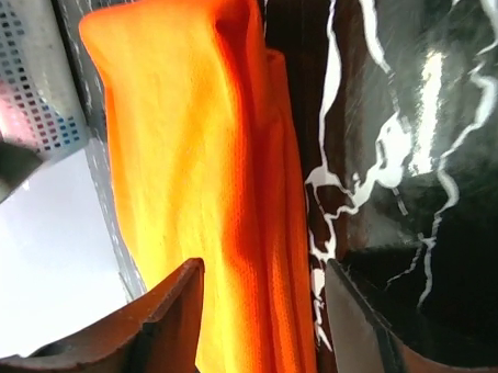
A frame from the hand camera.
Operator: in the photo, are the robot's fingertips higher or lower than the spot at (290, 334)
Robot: higher
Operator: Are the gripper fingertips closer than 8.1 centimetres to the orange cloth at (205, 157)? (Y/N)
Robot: Y
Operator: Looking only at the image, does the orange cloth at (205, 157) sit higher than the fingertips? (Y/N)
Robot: Y
